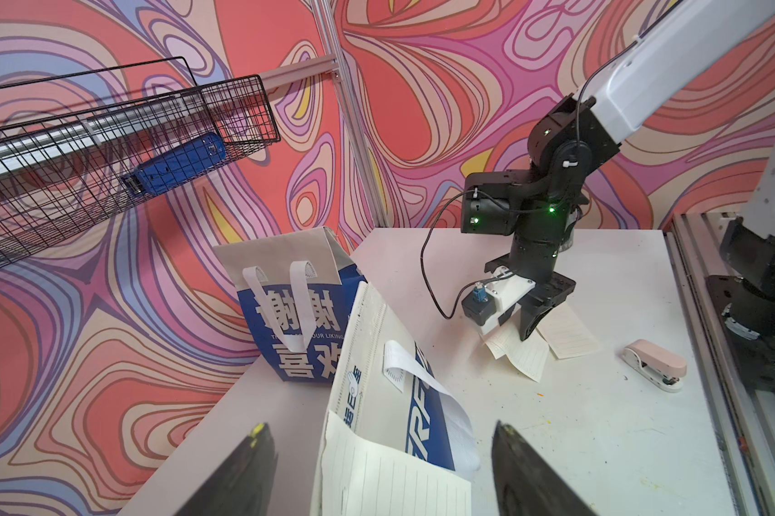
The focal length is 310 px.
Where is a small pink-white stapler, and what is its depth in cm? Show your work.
Position in the image: (649, 358)
Edges: (647, 379), (662, 347)
Apparent size = √((662 - 647)² + (379 - 347)²) = 35 px
Real size ≈ 4.4 cm
Depth = focal length · real size / apparent size = 310 · 4.4 / 35 = 39.0 cm
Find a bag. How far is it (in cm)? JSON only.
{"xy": [294, 273], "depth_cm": 41.2}
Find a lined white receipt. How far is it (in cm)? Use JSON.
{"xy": [394, 498], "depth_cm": 18.5}
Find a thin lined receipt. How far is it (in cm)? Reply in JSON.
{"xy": [524, 353], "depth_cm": 48.4}
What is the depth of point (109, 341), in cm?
46.3
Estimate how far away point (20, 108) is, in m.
0.379
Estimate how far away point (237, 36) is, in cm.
59.9
